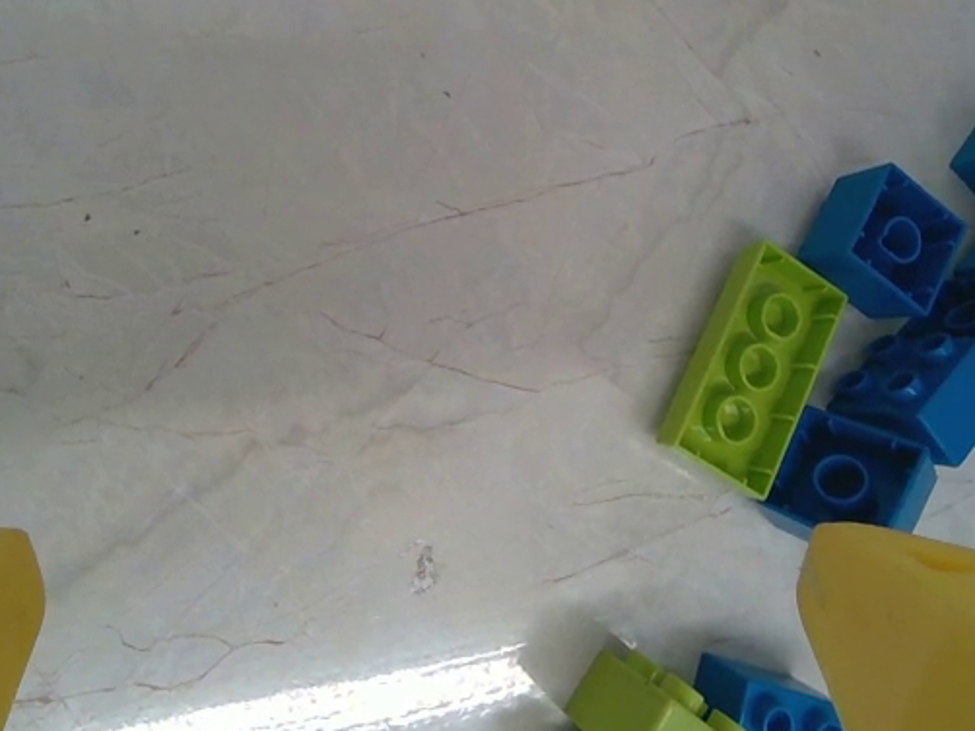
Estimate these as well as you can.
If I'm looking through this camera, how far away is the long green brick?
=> 210 mm
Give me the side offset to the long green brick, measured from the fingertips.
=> right: 94 mm
